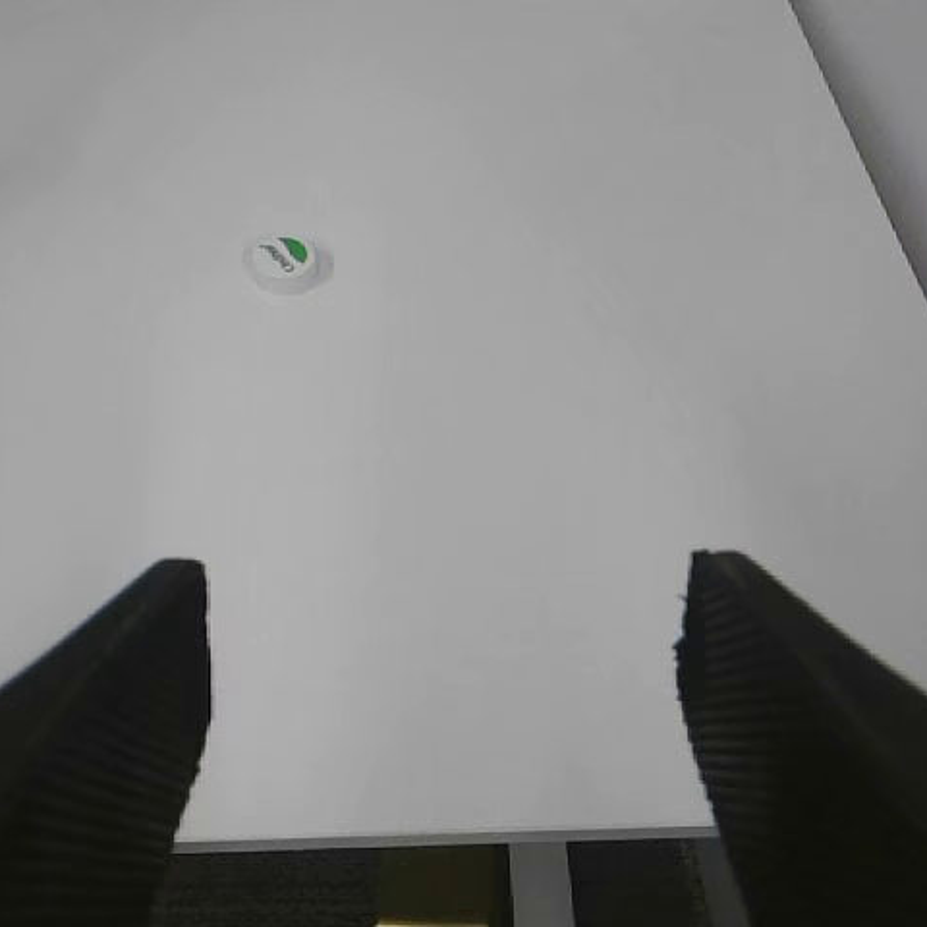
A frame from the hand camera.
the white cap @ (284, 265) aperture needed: 4 cm
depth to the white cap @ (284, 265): 46 cm
